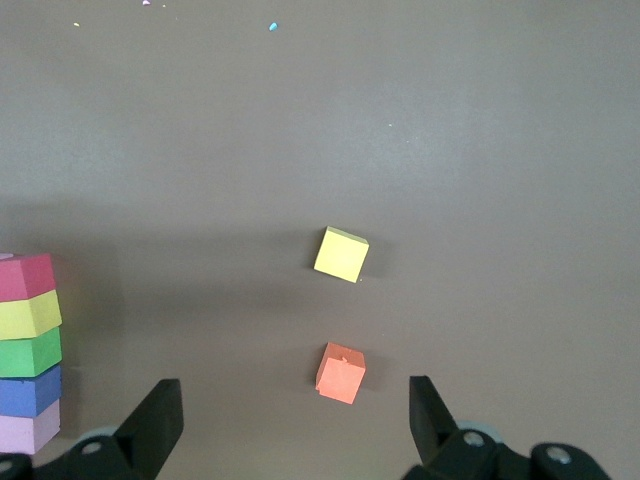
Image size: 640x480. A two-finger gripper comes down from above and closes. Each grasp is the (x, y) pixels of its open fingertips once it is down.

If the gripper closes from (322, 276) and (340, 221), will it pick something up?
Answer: Yes

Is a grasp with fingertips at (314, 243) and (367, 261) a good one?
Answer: Yes

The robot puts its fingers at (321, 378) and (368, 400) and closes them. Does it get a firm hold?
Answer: No

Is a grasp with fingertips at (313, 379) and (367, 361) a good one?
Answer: Yes

